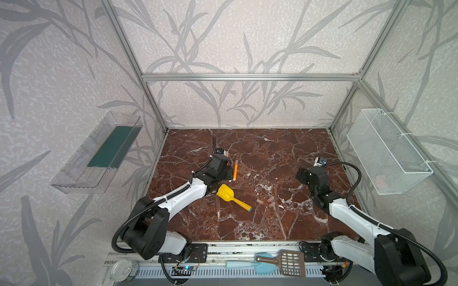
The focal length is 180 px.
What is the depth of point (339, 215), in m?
0.58
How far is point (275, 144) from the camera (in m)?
1.16
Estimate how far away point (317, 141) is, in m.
1.17
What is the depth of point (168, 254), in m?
0.74
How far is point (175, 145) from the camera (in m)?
1.15
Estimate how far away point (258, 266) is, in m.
0.72
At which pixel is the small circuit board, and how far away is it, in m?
(186, 270), 0.714 m
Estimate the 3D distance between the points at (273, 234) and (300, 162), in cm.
45.0
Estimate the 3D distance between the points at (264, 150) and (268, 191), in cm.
28.4
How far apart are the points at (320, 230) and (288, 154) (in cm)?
44.6
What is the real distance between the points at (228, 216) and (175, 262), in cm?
27.9
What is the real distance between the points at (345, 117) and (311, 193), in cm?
69.8
